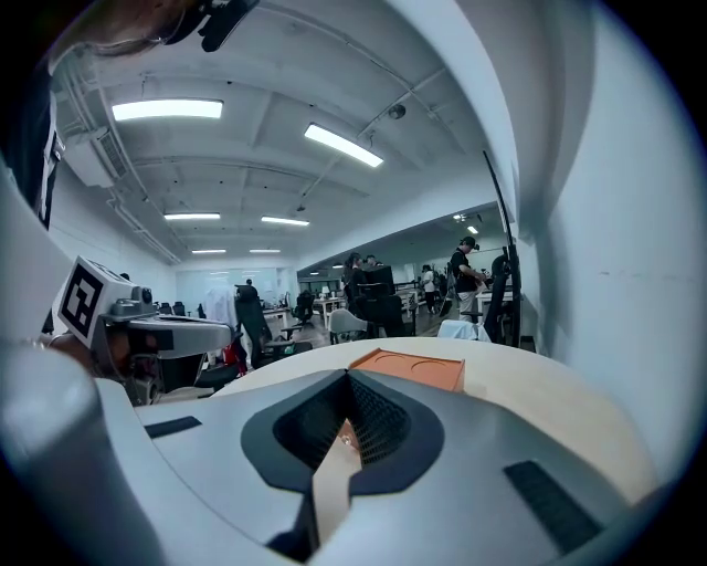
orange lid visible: yes
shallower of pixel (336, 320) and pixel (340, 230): pixel (336, 320)
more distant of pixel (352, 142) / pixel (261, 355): pixel (352, 142)
